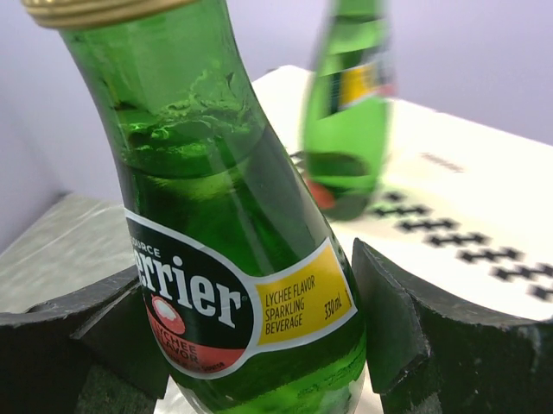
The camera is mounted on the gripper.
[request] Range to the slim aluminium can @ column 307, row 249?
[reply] Slim aluminium can not found
[request] What's the 3D distance the point at column 373, row 118 to the point at column 303, row 292?
[reply] 17.3cm
[request] Which is nearer in depth, the green bottle @ column 233, row 259 or the point at column 432, row 76?
[reply] The green bottle @ column 233, row 259
